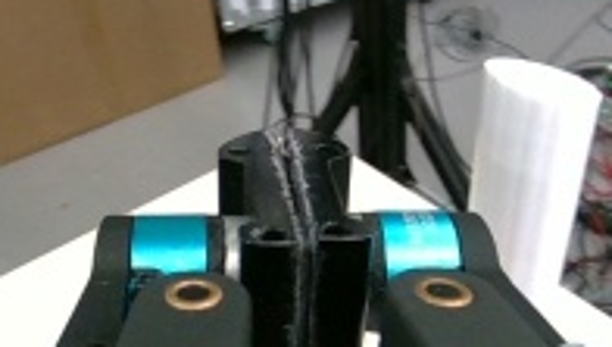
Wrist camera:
How far does the camera sit from the ridged white column, in centimeters?
=> 13
